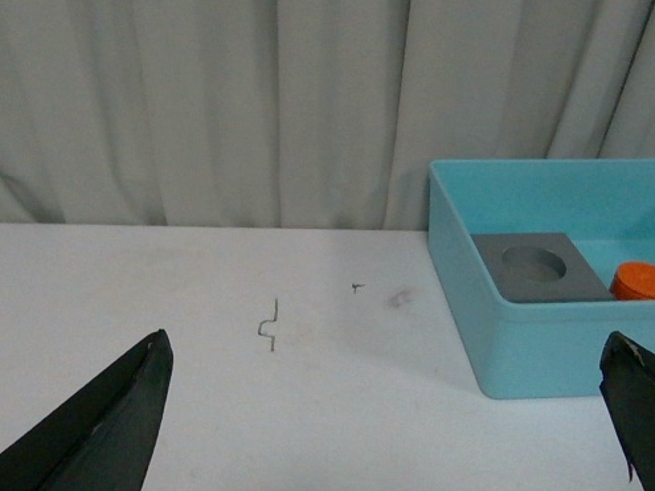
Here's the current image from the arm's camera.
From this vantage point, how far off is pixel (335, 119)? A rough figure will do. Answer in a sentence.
Pixel (335, 119) sits 21 inches from the camera.
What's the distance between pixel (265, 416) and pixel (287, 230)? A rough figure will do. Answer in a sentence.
Pixel (265, 416) and pixel (287, 230) sit about 10 inches from each other.
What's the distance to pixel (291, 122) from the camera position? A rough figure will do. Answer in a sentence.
By my estimate, pixel (291, 122) is 21 inches from the camera.
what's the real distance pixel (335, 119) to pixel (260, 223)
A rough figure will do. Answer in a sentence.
The distance from pixel (335, 119) to pixel (260, 223) is 6 inches.
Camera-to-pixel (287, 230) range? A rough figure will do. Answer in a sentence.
Pixel (287, 230) is at a depth of 24 inches.
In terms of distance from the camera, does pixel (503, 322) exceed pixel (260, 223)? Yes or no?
No
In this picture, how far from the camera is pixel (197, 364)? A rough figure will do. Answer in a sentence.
Relative to the camera, pixel (197, 364) sits at a depth of 18 inches.
